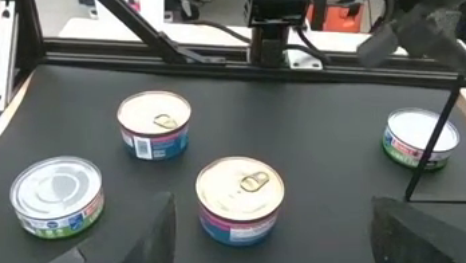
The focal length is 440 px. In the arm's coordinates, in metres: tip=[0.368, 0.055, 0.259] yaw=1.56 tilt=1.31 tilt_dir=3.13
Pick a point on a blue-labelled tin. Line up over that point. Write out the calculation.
Blue-labelled tin: pixel (156, 109)
Spot straight below the gripper: below the picture
Offset right in the picture ~ -0.101 m
Offset up in the picture ~ 0.361 m
Picture right, in the arm's axes = (cos(yaw), sin(yaw)) = (cos(1.56), sin(1.56)) = (0.011, 1.000)
Picture up, in the arm's axes = (-sin(yaw), cos(yaw)) = (-1.000, 0.011)
Move = offset right * picture right + offset up * picture up = -0.101 * (0.011, 1.000) + 0.361 * (-1.000, 0.011) = (-0.362, -0.097) m
Goal = tip + move = (0.368, 0.055) + (-0.362, -0.097) = (0.006, -0.042) m
Distance to move = sqrt((-0.362)**2 + (-0.097)**2) = 0.375 m
Lined up already (within 0.02 m)? 0.375 >= 0.02, so no
